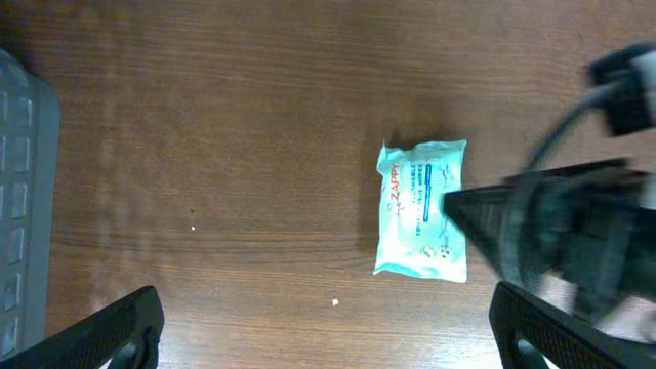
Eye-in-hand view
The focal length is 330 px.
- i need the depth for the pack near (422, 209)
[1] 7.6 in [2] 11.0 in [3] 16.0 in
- 2
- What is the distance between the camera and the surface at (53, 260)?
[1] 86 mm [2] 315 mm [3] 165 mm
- 2
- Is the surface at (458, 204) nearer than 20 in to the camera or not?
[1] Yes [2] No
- 1
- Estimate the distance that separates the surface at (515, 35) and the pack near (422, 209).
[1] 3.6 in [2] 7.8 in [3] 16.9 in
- 2
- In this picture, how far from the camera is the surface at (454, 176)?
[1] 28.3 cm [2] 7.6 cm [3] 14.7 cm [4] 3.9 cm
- 1
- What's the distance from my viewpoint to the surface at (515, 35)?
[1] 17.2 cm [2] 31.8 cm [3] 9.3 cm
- 2
